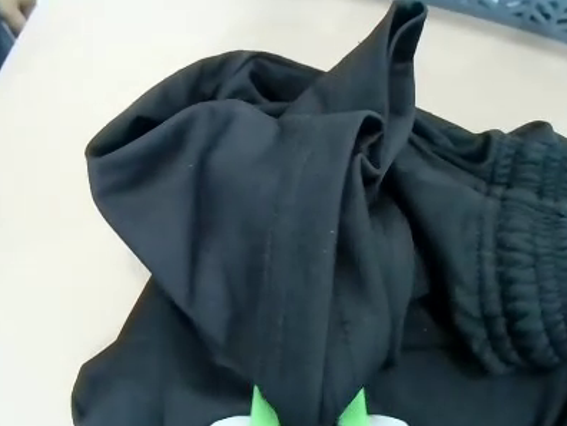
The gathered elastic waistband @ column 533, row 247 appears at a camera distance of 15.6 centimeters.
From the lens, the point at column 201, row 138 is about 14.3 centimeters away.
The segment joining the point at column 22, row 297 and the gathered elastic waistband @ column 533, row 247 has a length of 24.2 centimeters.
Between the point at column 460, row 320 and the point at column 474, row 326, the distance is 0.5 centimeters.
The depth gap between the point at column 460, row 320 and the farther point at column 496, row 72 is 12.6 centimeters.
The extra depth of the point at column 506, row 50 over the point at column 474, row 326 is 13.2 centimeters.
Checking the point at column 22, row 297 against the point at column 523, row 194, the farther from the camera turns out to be the point at column 22, row 297.
